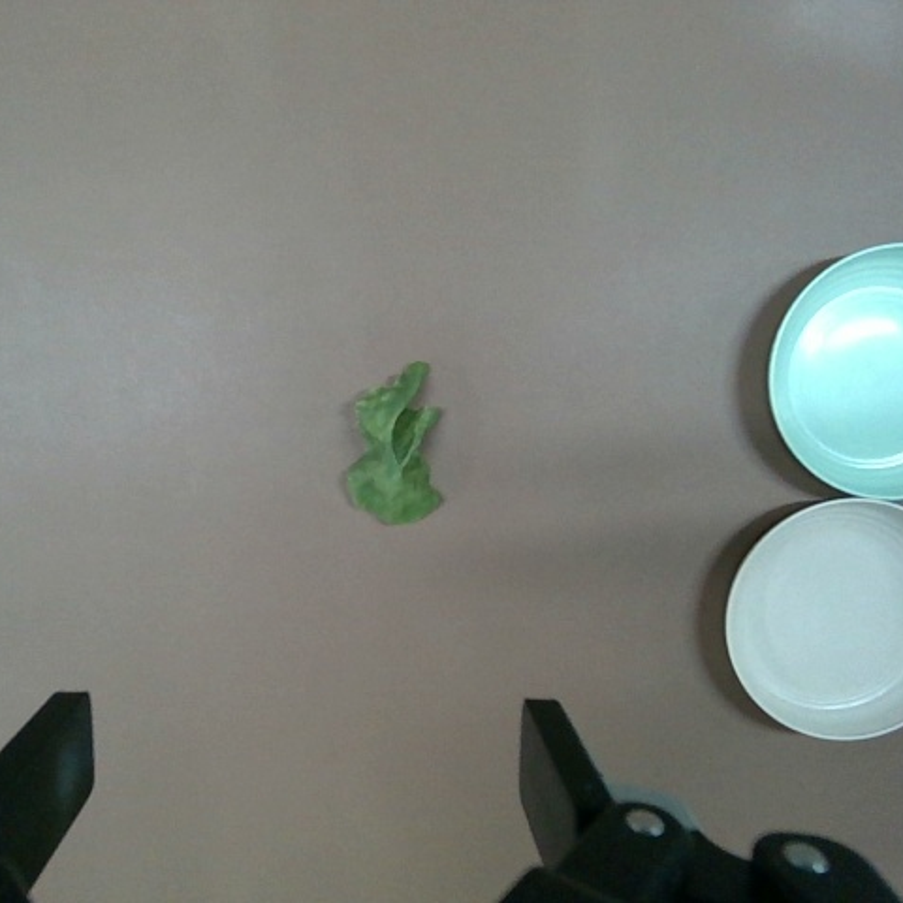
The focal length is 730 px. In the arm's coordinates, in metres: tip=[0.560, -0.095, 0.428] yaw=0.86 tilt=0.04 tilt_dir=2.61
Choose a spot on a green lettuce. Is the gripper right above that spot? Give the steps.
Green lettuce: pixel (392, 488)
Where the gripper would land: (346, 509)
Error right in the image ≈ 0.036 m
Error up in the image ≈ 0.020 m
Image right, in the arm's axes = (cos(yaw), sin(yaw)) = (cos(0.86), sin(0.86)) = (0.652, 0.758)
Image up, in the arm's axes = (-sin(yaw), cos(yaw)) = (-0.758, 0.652)
Move = error right × image right + error up × image up = 0.036 × (0.652, 0.758) + 0.020 × (-0.758, 0.652) = (0.008, 0.040) m
New position = tip + move = (0.560, -0.095) + (0.008, 0.040) = (0.568, -0.055) m
Length of the move = √(0.008² + 0.040²) = 0.041 m
Lined up (within 0.02 m)? 0.041 ≥ 0.02, so no
